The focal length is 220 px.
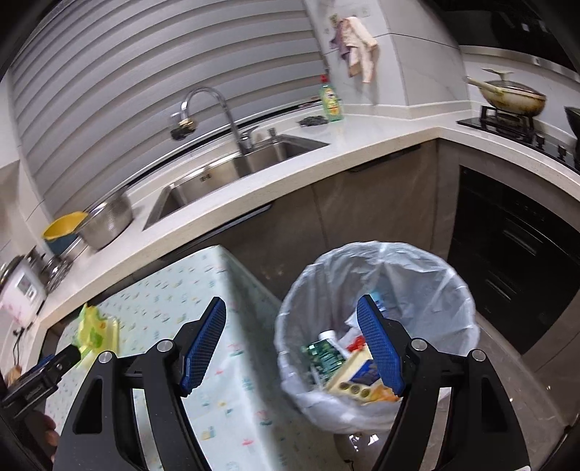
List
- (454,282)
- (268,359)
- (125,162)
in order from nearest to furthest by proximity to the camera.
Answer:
1. (454,282)
2. (268,359)
3. (125,162)

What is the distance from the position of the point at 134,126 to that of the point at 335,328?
1.089 m

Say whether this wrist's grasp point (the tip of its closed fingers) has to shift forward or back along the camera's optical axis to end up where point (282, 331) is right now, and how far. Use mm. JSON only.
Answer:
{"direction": "forward", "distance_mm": 124}

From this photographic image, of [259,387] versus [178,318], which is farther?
[178,318]

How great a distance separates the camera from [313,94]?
0.957 m

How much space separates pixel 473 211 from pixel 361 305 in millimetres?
786

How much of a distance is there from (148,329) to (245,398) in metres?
0.236

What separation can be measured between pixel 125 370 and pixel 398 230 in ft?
2.659

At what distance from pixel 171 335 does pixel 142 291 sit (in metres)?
0.190

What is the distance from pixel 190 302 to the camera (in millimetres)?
346

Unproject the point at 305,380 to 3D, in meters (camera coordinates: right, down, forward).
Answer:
(0.015, 0.150, 0.214)

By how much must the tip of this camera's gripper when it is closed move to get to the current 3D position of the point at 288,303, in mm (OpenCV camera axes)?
(-5, 40, 154)

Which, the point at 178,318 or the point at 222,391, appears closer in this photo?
the point at 222,391

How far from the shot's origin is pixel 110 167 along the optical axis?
0.754m

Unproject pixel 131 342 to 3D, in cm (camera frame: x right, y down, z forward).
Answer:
(-28.9, 17.9, 30.2)

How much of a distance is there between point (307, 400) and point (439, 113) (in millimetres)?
1068

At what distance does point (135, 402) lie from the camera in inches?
8.05

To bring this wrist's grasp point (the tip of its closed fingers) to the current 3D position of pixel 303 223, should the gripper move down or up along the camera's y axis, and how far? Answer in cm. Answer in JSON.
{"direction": "up", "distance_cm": 8.7}

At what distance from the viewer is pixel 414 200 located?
2.272 feet

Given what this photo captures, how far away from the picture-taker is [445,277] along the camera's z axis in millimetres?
247

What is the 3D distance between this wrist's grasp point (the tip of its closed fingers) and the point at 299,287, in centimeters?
17.4

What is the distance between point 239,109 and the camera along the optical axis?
885 mm

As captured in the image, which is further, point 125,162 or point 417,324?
point 125,162

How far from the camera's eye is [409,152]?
1.892ft

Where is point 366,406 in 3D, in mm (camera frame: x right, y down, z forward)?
(76, 164, 174)

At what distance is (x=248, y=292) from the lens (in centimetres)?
46.8

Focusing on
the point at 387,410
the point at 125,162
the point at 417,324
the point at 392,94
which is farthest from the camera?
the point at 125,162
